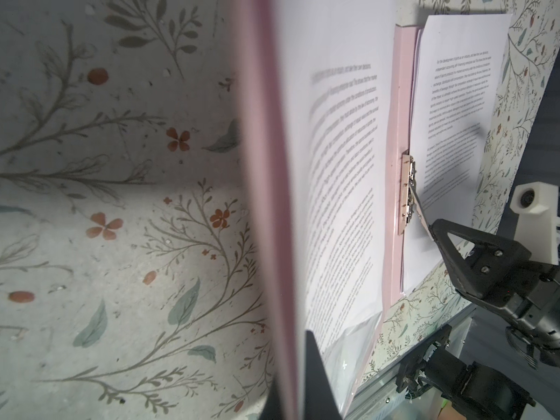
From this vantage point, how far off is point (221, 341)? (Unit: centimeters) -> 18.3
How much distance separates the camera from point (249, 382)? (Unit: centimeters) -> 21.1
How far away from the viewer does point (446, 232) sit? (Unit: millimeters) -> 244
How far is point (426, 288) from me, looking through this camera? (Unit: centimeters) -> 38.1
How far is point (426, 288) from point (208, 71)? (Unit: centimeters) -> 42.8
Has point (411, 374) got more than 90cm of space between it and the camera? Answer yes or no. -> no
